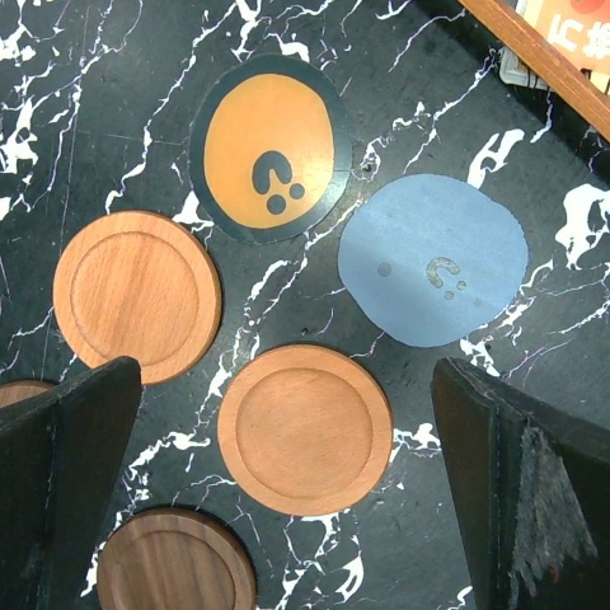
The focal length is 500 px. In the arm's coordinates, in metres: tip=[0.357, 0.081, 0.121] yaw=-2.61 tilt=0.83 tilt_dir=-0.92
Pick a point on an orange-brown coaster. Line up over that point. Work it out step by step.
Orange-brown coaster: at (304, 416)
Going straight down, the gripper lands at: (318, 331)
Error right in the image ≈ -0.006 m
Error up in the image ≈ -0.043 m
Image right, in the arm's axes = (cos(yaw), sin(yaw)) = (cos(-2.61), sin(-2.61)) = (-0.862, -0.507)
Image up, in the arm's axes = (-sin(yaw), cos(yaw)) = (0.507, -0.862)
Move = error right × image right + error up × image up = -0.006 × (-0.862, -0.507) + (-0.043) × (0.507, -0.862) = (-0.017, 0.040) m
New position = tip + move = (0.357, 0.081) + (-0.017, 0.040) = (0.340, 0.121) m
Distance to move = √((-0.017)² + 0.040²) = 0.043 m
Already lined up (within 0.02 m)? 0.043 ≥ 0.02, so no
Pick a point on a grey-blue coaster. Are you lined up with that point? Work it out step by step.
Grey-blue coaster: at (433, 254)
Going straight down, the gripper lands at: (318, 331)
Error right in the image ≈ 0.057 m
Error up in the image ≈ 0.038 m
Image right, in the arm's axes = (cos(yaw), sin(yaw)) = (cos(-2.61), sin(-2.61)) = (-0.862, -0.507)
Image up, in the arm's axes = (-sin(yaw), cos(yaw)) = (0.507, -0.862)
Move = error right × image right + error up × image up = 0.057 × (-0.862, -0.507) + 0.038 × (0.507, -0.862) = (-0.030, -0.062) m
New position = tip + move = (0.357, 0.081) + (-0.030, -0.062) = (0.327, 0.019) m
Distance to move = √((-0.030)² + (-0.062)²) = 0.069 m
Lined up (within 0.02 m)? 0.069 ≥ 0.02, so no
